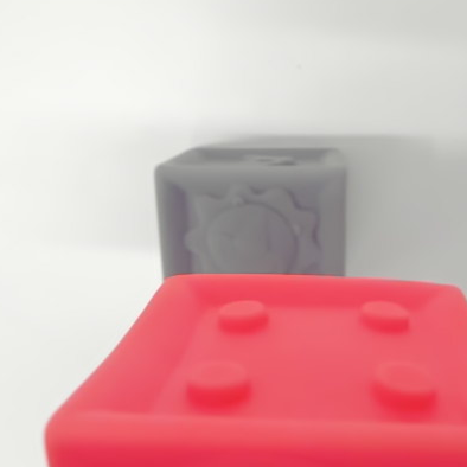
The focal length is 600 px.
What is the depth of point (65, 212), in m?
0.226
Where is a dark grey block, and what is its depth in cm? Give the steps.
Position in the image: (241, 210)
Edges: (158, 212), (344, 210)
Size in the image = sqrt((344 - 158)^2 + (212 - 210)^2) = 186 px
True size: about 5.4 cm
Distance from the camera = focal length * true size / size in the image = 600 * 5.4 / 186 = 17.4 cm
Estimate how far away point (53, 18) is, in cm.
20.7
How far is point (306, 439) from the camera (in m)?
0.069
